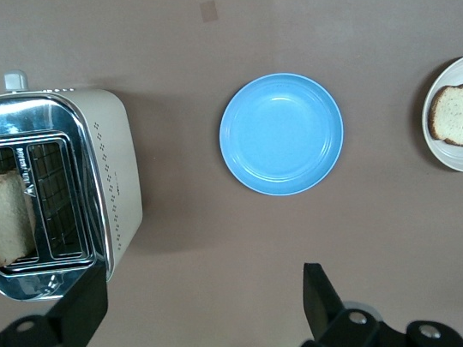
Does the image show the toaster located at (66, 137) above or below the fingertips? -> above
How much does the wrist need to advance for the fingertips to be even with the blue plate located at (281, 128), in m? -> about 0.388 m
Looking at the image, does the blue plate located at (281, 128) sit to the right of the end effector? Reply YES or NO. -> YES
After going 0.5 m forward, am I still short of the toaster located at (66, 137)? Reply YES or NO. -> NO
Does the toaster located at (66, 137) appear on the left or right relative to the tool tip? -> left
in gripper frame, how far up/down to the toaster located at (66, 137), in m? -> 0.053 m up
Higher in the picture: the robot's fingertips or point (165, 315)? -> the robot's fingertips
